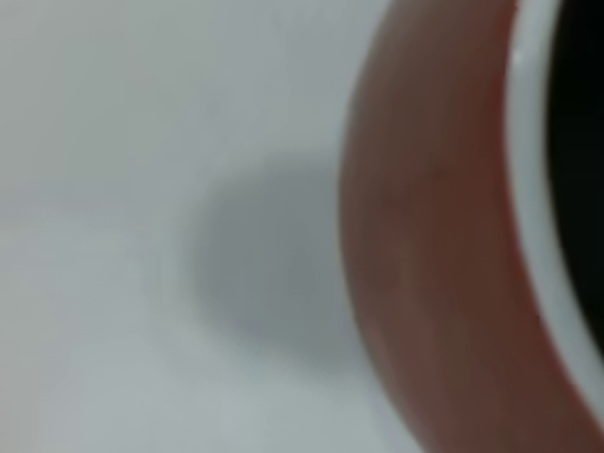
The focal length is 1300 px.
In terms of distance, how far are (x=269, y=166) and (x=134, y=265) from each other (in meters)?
0.02

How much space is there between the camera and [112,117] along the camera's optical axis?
19.1 centimetres

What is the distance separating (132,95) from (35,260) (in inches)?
1.08

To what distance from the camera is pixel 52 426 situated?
0.19 metres

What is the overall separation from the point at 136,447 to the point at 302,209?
0.137 feet

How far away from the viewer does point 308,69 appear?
0.634 feet

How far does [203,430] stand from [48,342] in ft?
0.08

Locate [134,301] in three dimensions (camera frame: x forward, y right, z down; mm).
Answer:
(189, -24, 11)

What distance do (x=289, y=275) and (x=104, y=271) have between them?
2.6 cm

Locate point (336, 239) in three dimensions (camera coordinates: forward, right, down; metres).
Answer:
(0.191, 0.005, 0.002)

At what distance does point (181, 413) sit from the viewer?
0.19 metres

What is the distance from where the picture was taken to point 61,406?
0.19 m

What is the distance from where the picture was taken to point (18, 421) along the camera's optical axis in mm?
187

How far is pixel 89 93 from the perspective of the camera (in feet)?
0.63

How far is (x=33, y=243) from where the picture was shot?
0.19 meters

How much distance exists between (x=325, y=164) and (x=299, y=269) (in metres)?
0.02

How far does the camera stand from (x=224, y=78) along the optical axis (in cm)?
19.2

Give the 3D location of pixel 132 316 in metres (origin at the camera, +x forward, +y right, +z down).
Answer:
(0.189, -0.024, 0.013)
